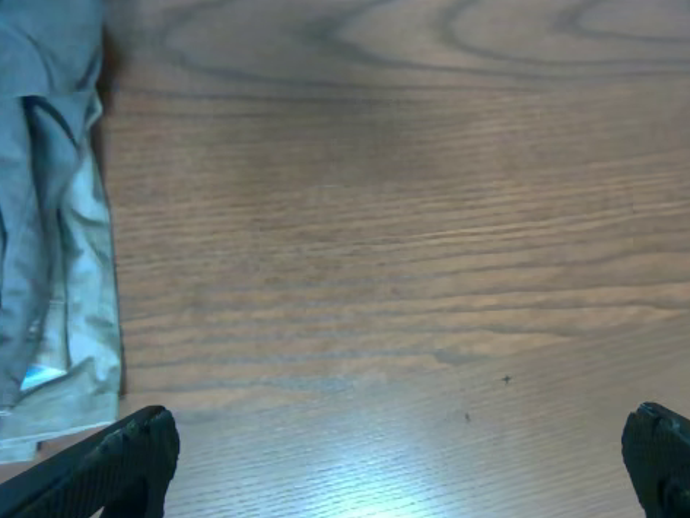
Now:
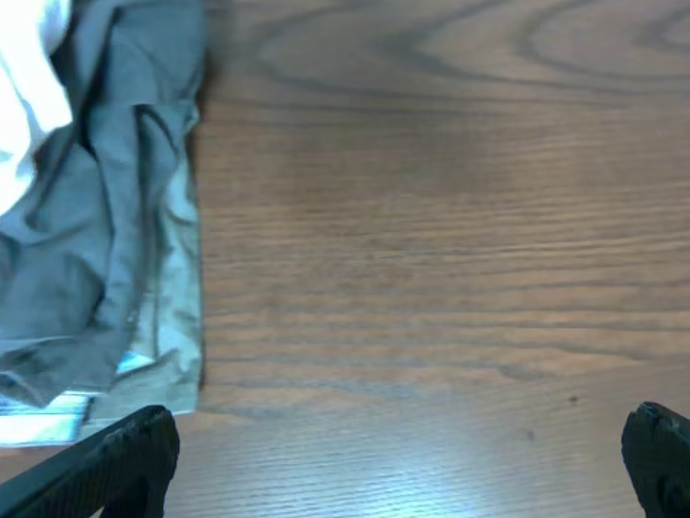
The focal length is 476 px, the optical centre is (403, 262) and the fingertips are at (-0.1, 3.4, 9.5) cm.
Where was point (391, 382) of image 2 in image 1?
[325, 375]
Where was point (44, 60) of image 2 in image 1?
out of view
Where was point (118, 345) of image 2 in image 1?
[21, 358]
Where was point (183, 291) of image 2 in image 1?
[95, 295]
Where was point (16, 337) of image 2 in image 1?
out of view
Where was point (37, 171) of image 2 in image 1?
out of view
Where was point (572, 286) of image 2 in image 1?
[500, 269]
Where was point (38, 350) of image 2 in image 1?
out of view
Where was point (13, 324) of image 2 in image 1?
out of view
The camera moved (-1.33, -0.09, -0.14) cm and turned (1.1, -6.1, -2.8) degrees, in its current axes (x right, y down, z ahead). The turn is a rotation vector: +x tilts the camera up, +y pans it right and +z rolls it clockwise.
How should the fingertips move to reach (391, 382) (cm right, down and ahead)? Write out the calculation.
Same point in image 1: (325, 375)
Lens distortion: small
With the camera's turn undone = (325, 375) rotated by (-1.1, 6.1, 2.8) degrees = (370, 381)
Parallax in x = 370 − 391 = -21 px
Pixels from centre = 370 − 403 = -33 px
Depth = (focal length × move right − pixels from centre × move ahead) ÷ parallax = (476 × (-1.33) − (-33) × (-0.14)) ÷ (-21) = (-633.08 − 4.62) ÷ (-21) = -637.7 ÷ (-21) = 30.4 cm
Right of the camera = (x − centre x) × depth ÷ focal length = (391 − 403) × 30.4 ÷ 476 = -0.8 cm
Down from the camera = (y − centre y) × depth ÷ focal length = (382 − 262) × 30.4 ÷ 476 = 7.7 cm
From the fingertips = (right, down, depth) − fingertips = (-0.8, 7.7, 30.4) − (-0.1, 3.4, 9.5) = (-0.7, 4.3, 20.9) cm
Between the fingers? no
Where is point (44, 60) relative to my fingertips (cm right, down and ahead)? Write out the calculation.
Same point in image 1: out of view, so can't triangulate
Depth by eye ≈ 20.1 cm
Right of the camera ≈ -15.4 cm
Down from the camera ≈ -8.6 cm
From the fingertips = (right, down, depth) − fingertips = (-15.4, -8.6, 20.1) − (-0.1, 3.4, 9.5) = (-15.3, -12.0, 10.6) cm
Between the fingers? no
